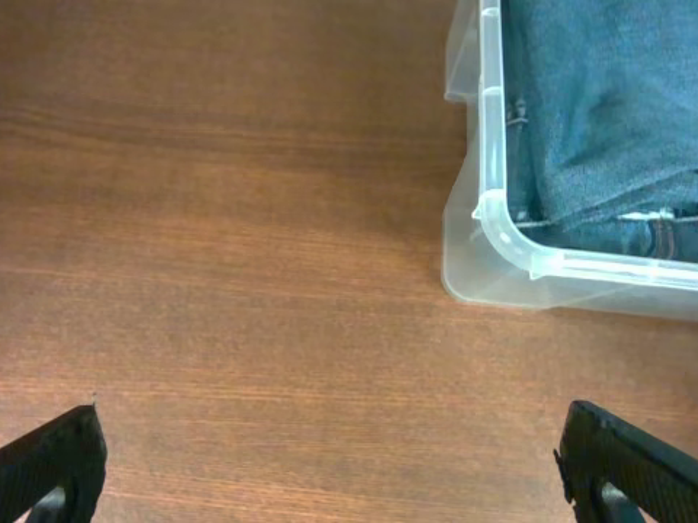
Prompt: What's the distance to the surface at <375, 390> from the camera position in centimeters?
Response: 30.9

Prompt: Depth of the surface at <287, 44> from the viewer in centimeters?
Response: 39.3

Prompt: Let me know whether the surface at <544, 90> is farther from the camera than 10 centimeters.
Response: yes

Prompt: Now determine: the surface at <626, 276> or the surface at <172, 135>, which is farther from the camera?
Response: surface at <172, 135>

